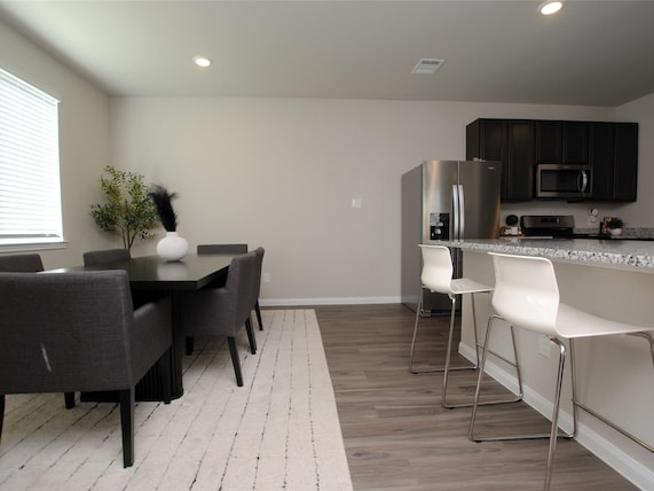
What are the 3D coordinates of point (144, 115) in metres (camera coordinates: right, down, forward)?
(-2.23, -1.59, 3.56)

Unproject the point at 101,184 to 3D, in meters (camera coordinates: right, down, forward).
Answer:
(-2.59, -0.70, 3.31)

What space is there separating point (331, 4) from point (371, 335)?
8.58 feet

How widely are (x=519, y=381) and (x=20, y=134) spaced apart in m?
4.06

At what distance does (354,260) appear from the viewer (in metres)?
3.89

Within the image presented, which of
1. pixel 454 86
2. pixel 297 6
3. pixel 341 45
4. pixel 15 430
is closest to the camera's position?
pixel 15 430

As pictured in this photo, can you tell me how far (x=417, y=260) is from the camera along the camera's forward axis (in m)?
3.40

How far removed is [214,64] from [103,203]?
2.04m

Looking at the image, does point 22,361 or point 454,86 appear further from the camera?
point 454,86

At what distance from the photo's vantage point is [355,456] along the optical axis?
1.27m

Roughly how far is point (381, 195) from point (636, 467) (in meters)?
3.11

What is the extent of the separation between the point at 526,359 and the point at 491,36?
2529 mm

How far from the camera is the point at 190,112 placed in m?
3.59

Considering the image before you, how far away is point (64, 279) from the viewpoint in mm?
979

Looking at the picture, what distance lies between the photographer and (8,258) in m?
1.63

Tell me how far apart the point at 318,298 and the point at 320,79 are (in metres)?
2.55

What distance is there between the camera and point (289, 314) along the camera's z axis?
3.32m

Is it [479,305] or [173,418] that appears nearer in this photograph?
[173,418]

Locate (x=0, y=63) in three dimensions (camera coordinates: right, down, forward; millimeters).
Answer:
(-2494, -1385, 2161)

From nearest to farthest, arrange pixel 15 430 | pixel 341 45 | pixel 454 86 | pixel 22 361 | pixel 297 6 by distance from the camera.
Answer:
pixel 22 361 → pixel 15 430 → pixel 297 6 → pixel 341 45 → pixel 454 86

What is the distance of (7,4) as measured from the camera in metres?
2.02

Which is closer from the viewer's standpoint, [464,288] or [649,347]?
[649,347]

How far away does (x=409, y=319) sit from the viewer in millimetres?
3219
